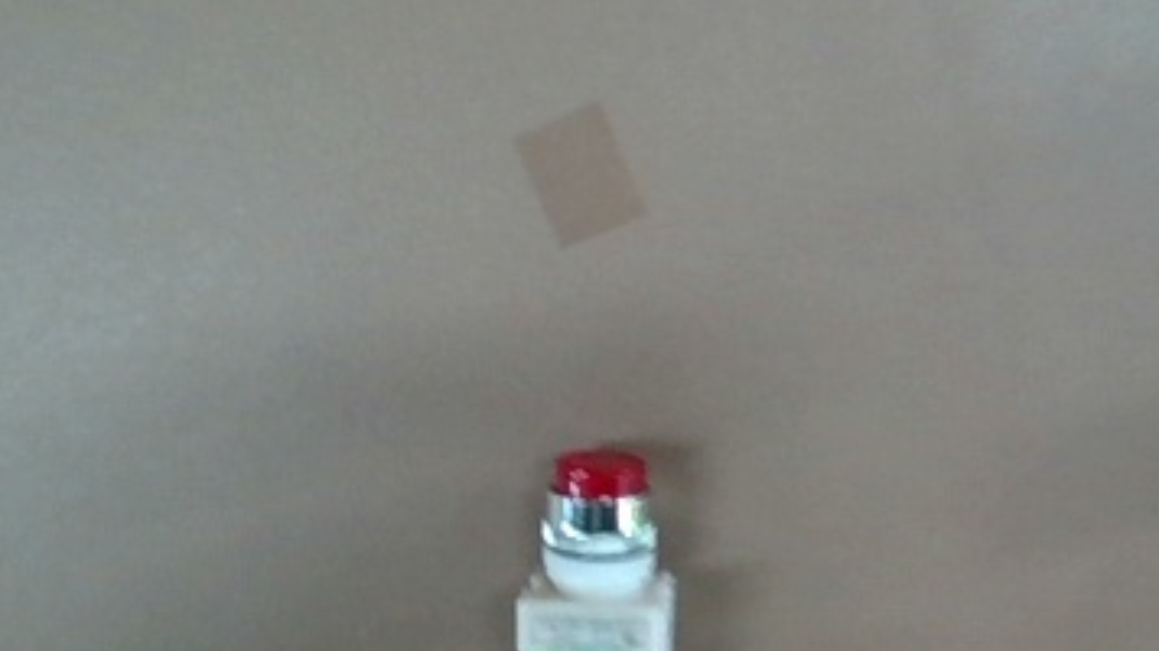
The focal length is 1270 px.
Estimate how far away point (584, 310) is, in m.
0.320
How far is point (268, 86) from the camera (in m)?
0.307
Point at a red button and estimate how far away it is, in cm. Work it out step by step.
Pixel: (594, 476)
Endpoints: (555, 475), (646, 475)
Size in pixels = 646 − 555 = 91 px
True size ≈ 2.3 cm
Distance from the camera = focal length × true size / size in pixels = 1270 × 2.3 / 91 = 32.1 cm
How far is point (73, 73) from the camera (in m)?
0.306
